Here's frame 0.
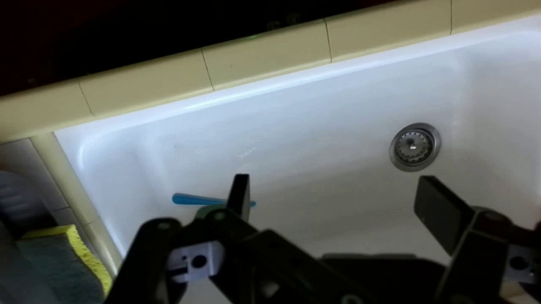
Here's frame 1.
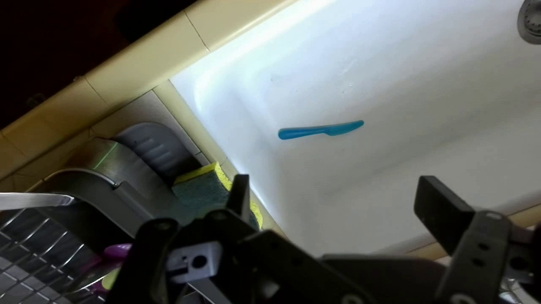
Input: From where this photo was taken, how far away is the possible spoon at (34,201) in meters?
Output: It's roughly 0.284 m from the lens.
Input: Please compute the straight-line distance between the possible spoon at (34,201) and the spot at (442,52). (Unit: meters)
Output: About 0.639 m.
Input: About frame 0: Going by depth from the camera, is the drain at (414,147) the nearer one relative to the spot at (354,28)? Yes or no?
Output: No
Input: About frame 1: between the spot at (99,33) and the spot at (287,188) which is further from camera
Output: My answer is the spot at (99,33).
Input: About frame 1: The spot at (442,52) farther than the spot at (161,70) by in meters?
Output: 0.178 m more distance.
